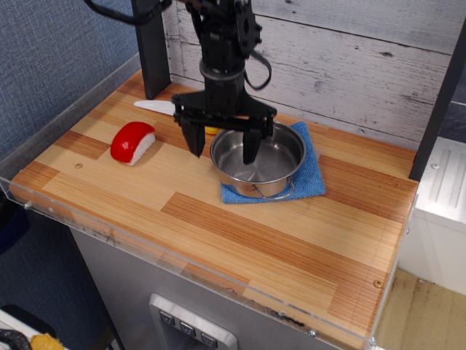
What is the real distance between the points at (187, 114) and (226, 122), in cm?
3.9
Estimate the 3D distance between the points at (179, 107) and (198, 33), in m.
0.09
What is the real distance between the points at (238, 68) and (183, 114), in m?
0.08
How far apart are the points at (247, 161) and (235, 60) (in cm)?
11.6
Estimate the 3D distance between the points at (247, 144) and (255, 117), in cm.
2.7
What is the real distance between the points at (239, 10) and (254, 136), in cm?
12.9
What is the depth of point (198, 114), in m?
0.44
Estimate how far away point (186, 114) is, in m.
0.43
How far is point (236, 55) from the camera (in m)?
0.37
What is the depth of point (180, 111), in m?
0.44
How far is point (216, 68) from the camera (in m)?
0.38
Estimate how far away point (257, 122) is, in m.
0.42
